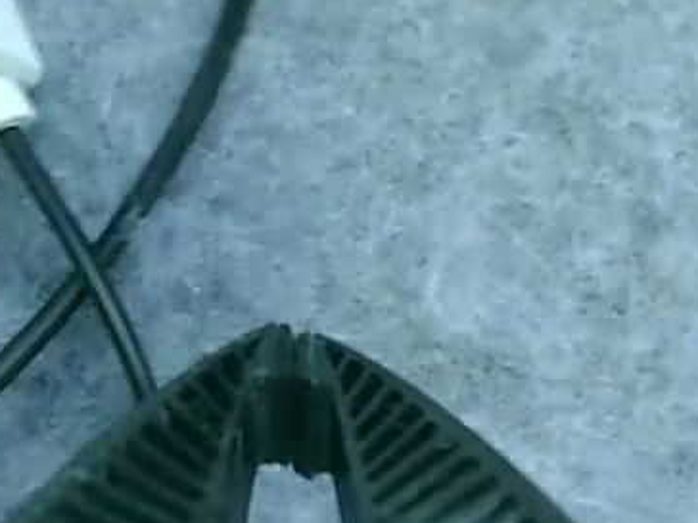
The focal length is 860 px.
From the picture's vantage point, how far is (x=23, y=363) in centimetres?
13.9

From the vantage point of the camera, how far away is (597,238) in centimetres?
14.9

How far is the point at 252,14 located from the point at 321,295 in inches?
2.02

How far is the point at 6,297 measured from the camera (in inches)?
5.81

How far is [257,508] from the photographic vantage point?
0.478 ft

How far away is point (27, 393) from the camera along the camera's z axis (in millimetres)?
146

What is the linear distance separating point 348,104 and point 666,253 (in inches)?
2.39

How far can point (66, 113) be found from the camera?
150mm

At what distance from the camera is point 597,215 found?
14.9 centimetres

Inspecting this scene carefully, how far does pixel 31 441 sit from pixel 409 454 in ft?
0.243

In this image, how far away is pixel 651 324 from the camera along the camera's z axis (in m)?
0.148

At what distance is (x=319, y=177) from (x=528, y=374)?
0.049 metres

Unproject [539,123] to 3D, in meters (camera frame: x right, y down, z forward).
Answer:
(0.033, -0.024, 0.150)

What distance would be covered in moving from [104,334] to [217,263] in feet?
0.072

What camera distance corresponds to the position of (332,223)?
0.149 metres

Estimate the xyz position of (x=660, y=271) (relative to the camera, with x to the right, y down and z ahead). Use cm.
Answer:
(5.4, 0.2, 14.8)

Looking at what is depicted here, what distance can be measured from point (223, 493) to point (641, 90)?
0.329 ft

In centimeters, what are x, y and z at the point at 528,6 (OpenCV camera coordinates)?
(3.2, -4.6, 15.1)
